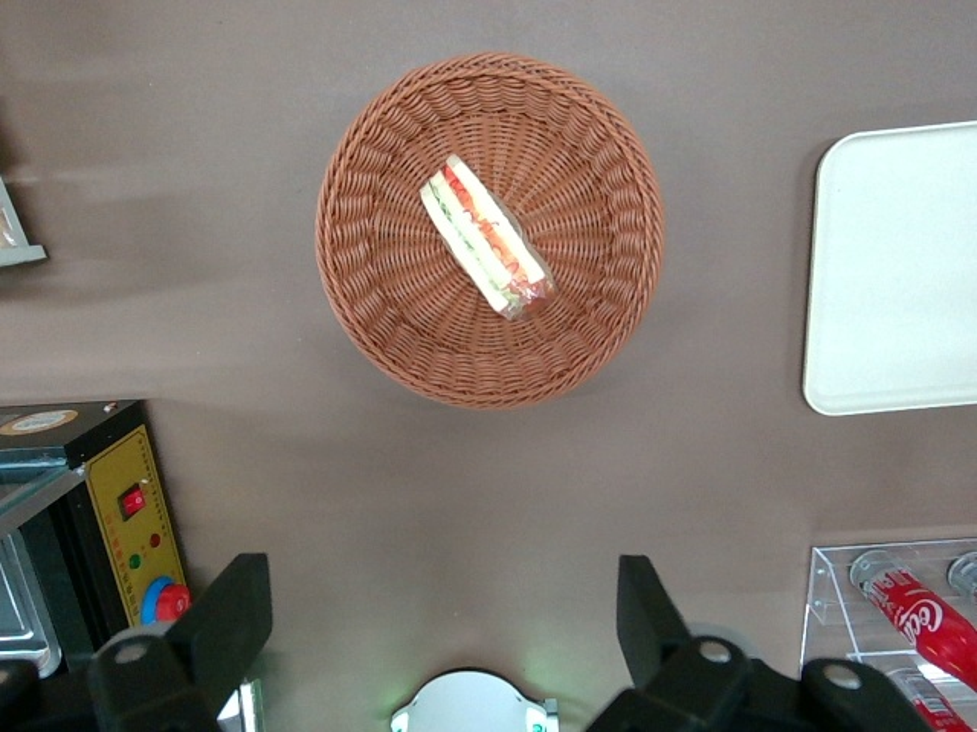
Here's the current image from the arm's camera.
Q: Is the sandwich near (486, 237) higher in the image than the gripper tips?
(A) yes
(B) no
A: (A) yes
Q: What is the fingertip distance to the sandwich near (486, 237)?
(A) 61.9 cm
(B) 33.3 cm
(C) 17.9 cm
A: (B) 33.3 cm
